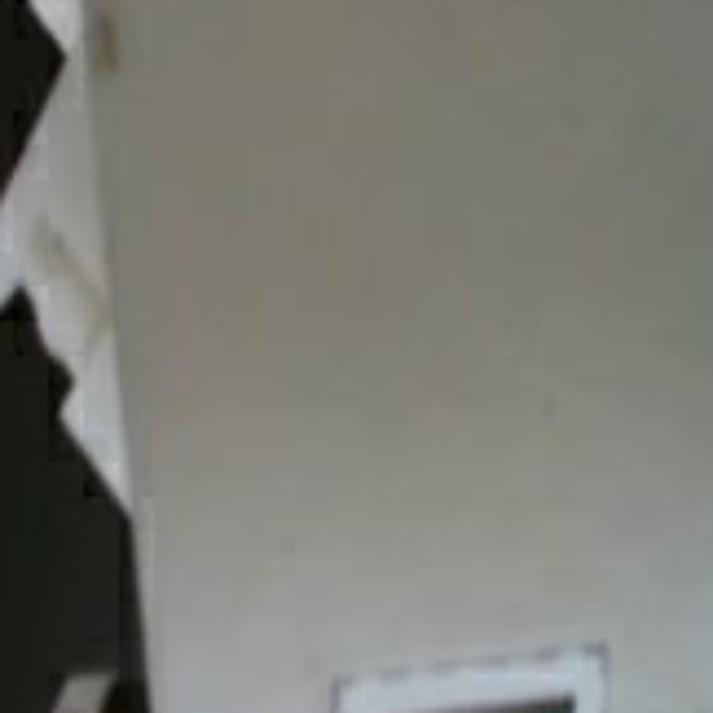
Q: At what distance from the camera does pixel (46, 41) appear, in millimeters?
A: 216
Q: I want to know how far pixel (107, 539) is from the camera. (in millimeters)
A: 254
Q: how much further is pixel (19, 701) than pixel (85, 147) from the cam
(in millimeters)
A: 182
Q: Looking from the camera, how much further away is pixel (99, 644) than pixel (94, 437), in millimeters?
A: 169
Q: what is distance of pixel (46, 503) to the camera
(in millimeters)
A: 251
